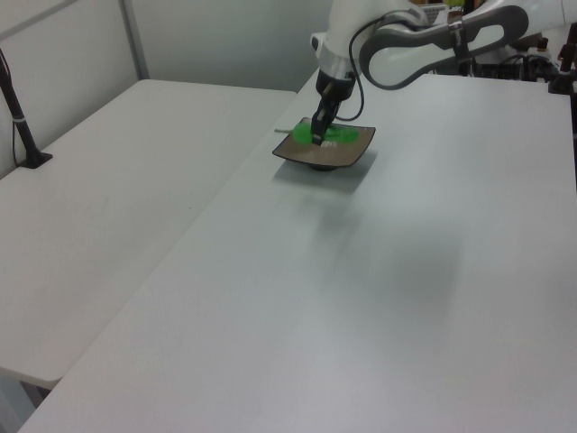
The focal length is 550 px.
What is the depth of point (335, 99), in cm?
107.3
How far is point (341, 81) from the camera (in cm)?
104.7
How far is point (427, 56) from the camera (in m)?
0.870
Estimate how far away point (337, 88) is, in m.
1.053
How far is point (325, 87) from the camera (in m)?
1.062
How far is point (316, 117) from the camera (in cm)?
108.1
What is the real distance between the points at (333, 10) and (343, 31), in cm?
4.1
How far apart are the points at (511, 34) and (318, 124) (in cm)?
39.1
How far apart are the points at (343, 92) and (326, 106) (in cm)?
4.6
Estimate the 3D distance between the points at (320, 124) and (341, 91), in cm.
7.5
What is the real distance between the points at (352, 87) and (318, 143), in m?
0.152
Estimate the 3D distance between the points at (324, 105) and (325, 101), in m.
0.013
